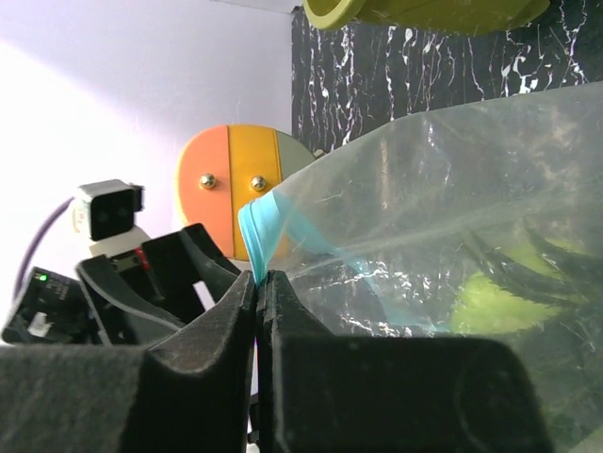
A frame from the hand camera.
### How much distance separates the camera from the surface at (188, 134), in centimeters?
84.1 centimeters

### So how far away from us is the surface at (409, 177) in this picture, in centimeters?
23.6 centimeters

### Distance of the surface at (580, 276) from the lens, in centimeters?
23.8 centimeters

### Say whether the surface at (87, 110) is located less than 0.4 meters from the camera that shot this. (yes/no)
No

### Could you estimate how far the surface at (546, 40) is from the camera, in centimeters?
32.2 centimeters

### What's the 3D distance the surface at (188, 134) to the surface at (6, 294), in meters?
0.457 meters

